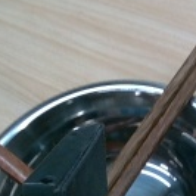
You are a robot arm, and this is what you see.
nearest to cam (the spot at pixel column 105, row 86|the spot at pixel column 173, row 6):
The spot at pixel column 105, row 86
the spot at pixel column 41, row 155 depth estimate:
18.2cm
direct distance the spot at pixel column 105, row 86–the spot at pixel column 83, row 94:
1.3cm
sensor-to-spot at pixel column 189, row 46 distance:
27.2cm
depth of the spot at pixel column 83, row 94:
18.7cm
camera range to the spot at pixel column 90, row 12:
32.9cm
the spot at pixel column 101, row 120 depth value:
19.0cm
